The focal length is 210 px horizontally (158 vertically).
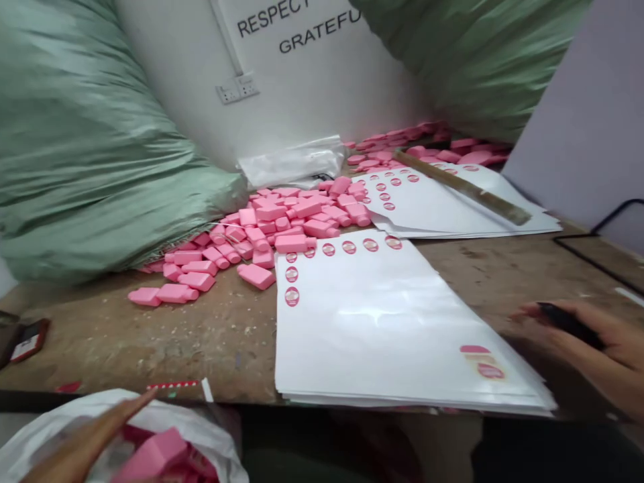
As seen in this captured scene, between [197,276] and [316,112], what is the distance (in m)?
1.053

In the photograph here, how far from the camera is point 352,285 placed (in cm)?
37.6

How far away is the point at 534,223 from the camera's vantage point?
0.515m

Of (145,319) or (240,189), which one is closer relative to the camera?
(145,319)

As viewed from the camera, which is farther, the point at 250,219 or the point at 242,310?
the point at 250,219

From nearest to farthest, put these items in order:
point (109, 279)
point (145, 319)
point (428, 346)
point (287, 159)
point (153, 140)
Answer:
point (428, 346) → point (145, 319) → point (109, 279) → point (153, 140) → point (287, 159)

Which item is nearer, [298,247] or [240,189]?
[298,247]

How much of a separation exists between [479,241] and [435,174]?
0.893 ft

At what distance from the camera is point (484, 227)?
50.3 centimetres

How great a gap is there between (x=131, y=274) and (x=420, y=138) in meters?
1.247

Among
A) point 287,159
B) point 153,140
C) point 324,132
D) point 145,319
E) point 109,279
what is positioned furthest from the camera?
point 324,132

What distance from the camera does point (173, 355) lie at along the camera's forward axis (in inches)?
11.71

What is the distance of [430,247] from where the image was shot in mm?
472

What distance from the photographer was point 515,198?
56.3 centimetres

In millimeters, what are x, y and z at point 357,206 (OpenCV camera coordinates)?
(76, -112, 565)

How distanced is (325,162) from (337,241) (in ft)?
1.465

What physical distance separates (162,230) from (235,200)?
0.721 feet

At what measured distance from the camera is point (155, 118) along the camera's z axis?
53.9 centimetres

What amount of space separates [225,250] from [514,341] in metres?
0.488

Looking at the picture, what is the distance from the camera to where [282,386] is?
9.87 inches

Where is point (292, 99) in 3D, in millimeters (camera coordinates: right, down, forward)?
(-129, -799, 892)

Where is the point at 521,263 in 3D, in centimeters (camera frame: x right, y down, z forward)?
(29.7, 4.6, 44.3)

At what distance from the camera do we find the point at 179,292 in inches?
14.84
